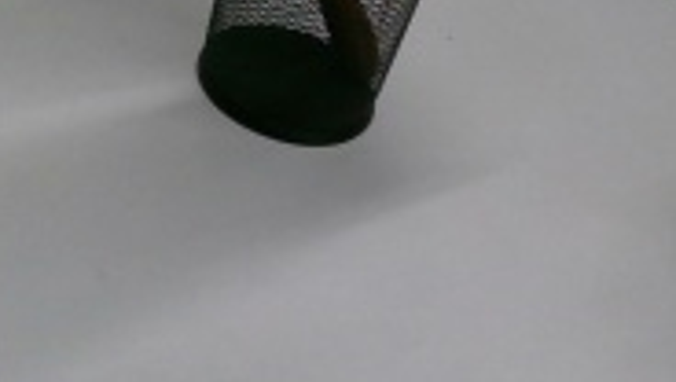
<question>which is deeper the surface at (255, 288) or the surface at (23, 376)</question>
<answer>the surface at (255, 288)</answer>
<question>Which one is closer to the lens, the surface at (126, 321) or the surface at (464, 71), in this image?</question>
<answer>the surface at (126, 321)</answer>
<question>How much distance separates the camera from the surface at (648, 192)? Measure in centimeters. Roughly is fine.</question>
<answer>roughly 41 cm</answer>
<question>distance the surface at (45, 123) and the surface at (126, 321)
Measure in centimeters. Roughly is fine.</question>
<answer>roughly 10 cm</answer>
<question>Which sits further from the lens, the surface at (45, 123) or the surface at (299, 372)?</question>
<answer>the surface at (45, 123)</answer>
